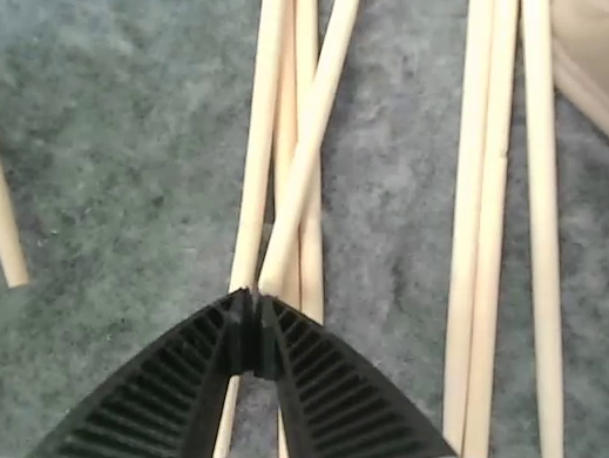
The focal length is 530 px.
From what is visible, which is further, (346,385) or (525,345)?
(525,345)

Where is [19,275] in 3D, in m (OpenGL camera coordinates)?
(-0.079, -0.013, -0.144)

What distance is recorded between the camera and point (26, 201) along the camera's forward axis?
5.86 inches

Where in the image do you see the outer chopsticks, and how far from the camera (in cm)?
(493,177), 13.8 cm

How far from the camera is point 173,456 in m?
0.082

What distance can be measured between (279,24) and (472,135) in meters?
0.057

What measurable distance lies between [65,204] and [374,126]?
0.292ft

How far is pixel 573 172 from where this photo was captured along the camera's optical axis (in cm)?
14.0

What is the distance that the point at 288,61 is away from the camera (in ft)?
0.457

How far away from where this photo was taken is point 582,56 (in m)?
0.129

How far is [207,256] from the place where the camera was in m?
0.146

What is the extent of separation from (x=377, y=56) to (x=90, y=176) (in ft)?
0.279

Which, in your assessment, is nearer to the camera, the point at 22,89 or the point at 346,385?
the point at 346,385

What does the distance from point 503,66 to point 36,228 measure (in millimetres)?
133

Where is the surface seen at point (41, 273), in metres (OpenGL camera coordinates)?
(-0.075, -0.013, -0.150)

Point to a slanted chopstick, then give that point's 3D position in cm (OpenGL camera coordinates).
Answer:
(311, 142), at (0.2, 2.2, -13.7)

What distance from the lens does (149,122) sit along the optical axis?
0.145 meters

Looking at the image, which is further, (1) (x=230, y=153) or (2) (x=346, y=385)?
(1) (x=230, y=153)

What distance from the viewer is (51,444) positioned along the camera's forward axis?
0.082 metres
